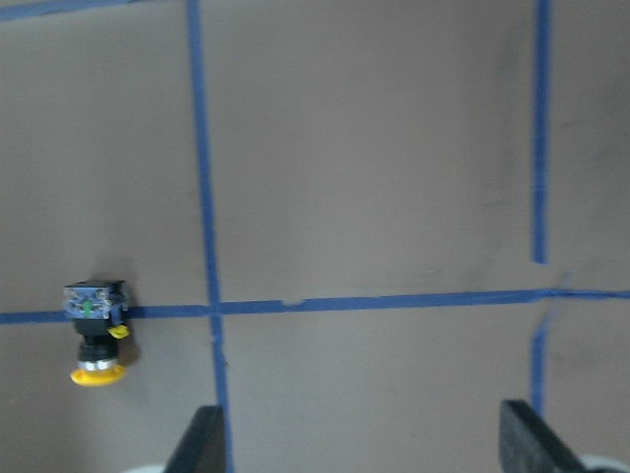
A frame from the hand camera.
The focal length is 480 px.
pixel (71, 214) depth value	15 inches
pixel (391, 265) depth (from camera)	14 inches
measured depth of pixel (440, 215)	14 inches
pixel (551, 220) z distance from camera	13 inches
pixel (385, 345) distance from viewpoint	14 inches
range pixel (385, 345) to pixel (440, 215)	4 inches
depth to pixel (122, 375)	15 inches
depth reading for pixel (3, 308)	16 inches
